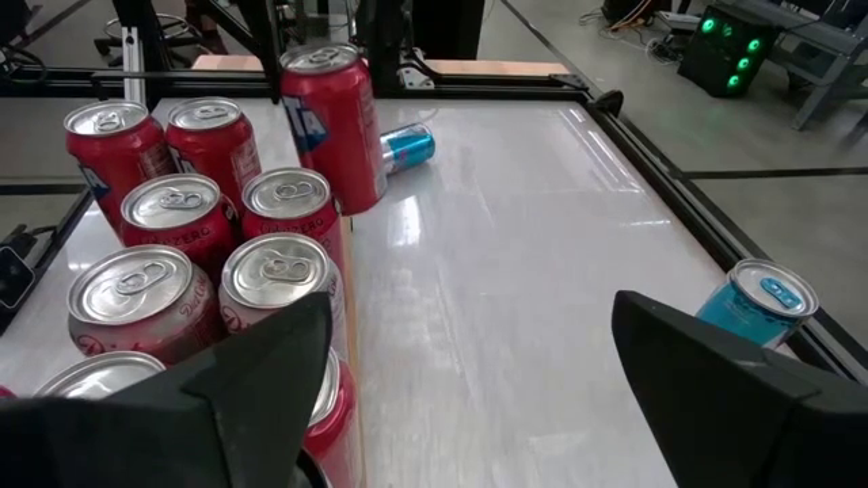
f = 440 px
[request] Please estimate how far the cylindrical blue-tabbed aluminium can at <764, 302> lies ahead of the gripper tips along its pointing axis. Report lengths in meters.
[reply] Approx. 0.159 meters.
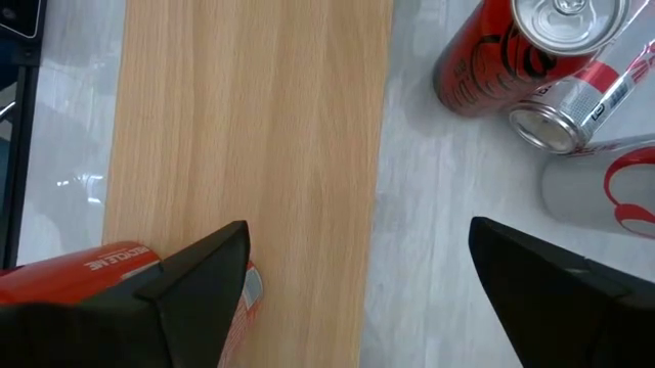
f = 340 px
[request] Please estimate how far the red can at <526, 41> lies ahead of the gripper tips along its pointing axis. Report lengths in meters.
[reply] Approx. 0.079 meters.
